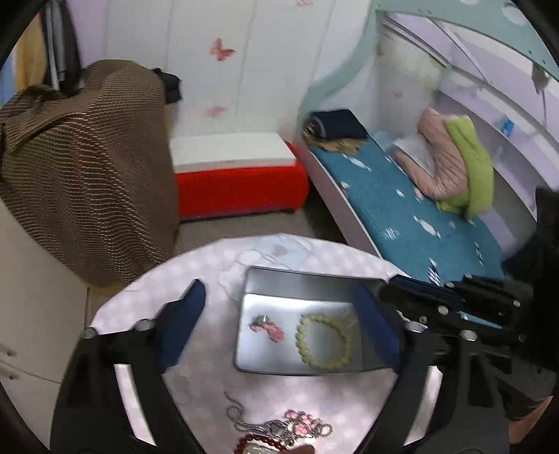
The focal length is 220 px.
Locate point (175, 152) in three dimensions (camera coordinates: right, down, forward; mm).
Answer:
(-515, -355, 928)

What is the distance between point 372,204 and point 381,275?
63.9 cm

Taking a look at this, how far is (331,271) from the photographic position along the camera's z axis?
0.913 ft

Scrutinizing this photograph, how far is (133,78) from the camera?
0.417 metres

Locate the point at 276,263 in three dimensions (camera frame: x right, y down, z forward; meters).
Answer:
(-0.005, 0.049, 0.271)

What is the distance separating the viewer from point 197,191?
0.961m

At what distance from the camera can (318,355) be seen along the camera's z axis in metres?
0.197

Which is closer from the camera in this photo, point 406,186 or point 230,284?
point 230,284

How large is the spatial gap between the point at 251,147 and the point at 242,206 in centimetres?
31.4

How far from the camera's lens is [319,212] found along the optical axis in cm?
137.8

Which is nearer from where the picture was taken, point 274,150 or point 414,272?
point 414,272

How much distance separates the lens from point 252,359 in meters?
0.187

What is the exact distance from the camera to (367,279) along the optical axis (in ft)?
0.651

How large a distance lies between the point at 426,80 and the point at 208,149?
1668 millimetres

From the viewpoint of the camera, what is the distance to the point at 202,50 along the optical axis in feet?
2.377

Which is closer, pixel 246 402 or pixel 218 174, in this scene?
pixel 246 402

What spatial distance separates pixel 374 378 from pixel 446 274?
76.1 cm

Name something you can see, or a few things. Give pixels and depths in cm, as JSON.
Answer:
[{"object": "white lid", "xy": [234, 149], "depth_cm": 101.3}]
